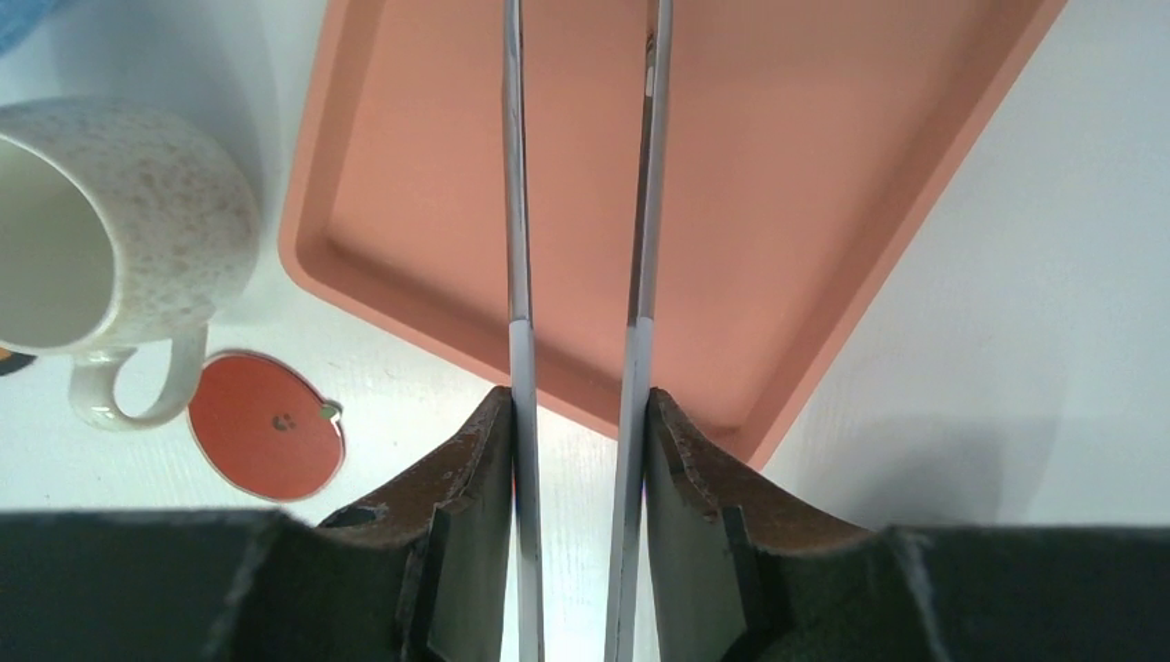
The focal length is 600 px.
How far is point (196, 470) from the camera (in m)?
0.33
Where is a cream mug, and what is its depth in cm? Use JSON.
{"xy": [127, 203], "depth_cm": 19.6}
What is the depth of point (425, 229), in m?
0.26
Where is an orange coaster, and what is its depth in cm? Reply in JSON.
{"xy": [265, 426], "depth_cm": 31.3}
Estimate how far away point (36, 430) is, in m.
0.33
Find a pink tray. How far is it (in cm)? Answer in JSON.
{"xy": [839, 93], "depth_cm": 22.9}
